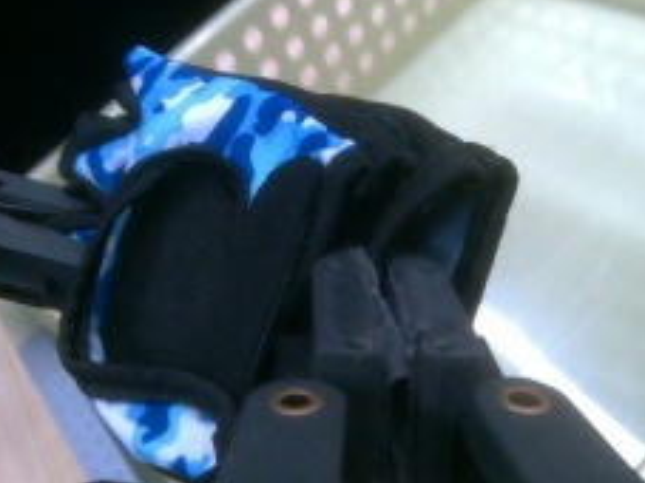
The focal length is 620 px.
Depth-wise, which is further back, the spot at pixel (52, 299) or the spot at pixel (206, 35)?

the spot at pixel (206, 35)

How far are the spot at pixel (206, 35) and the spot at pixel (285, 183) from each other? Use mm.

161 mm

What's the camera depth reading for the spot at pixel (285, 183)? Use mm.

101 mm

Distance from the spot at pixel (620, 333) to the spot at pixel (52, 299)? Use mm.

176 mm

